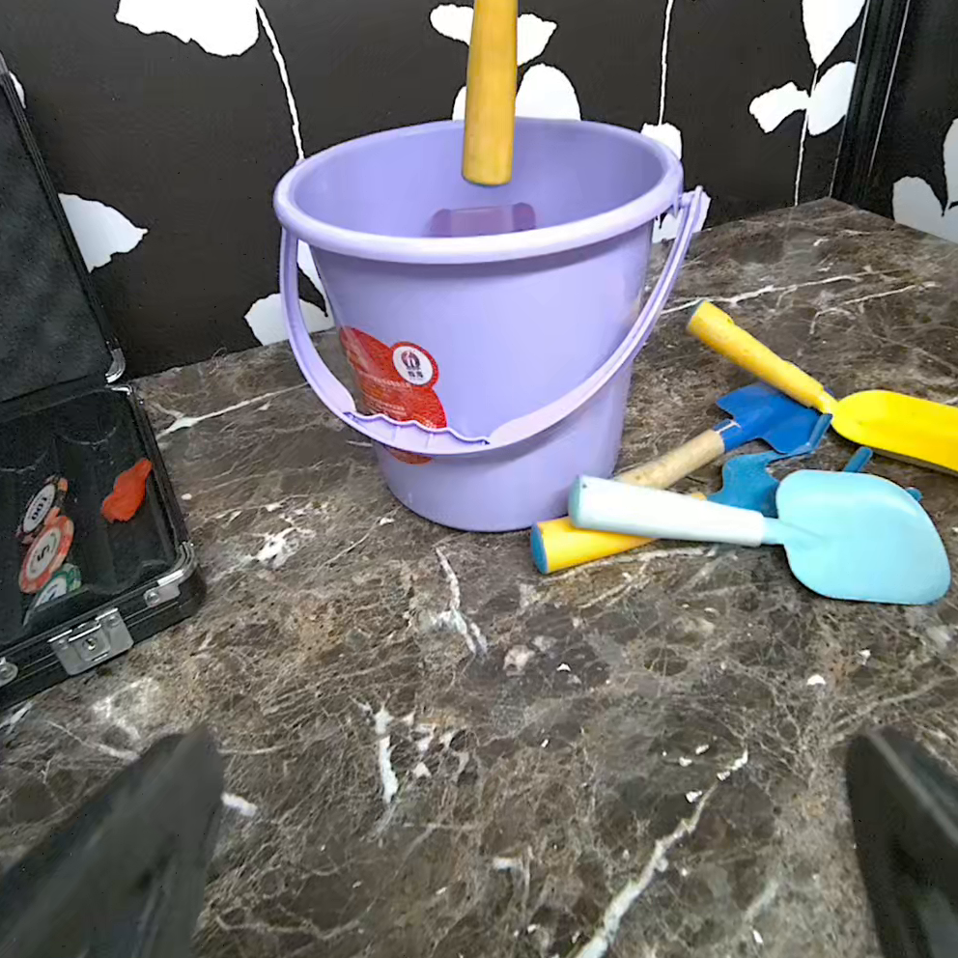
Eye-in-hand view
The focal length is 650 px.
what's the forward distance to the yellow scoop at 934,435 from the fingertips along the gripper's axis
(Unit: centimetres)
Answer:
29.2cm.
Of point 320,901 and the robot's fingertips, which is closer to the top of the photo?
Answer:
The robot's fingertips.
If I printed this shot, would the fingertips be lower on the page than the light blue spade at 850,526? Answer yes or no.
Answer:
Yes.
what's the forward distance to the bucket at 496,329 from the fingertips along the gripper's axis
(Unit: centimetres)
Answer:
20.8cm.
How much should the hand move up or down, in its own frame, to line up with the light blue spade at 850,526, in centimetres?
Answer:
Down: 13.4cm.
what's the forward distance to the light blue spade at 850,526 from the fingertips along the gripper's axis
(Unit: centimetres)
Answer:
22.3cm.
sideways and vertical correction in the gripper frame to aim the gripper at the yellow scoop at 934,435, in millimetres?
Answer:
Right: 257mm; down: 121mm.
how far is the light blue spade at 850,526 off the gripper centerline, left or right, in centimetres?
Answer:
Right: 17.6cm.
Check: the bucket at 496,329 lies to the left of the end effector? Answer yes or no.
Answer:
Yes.
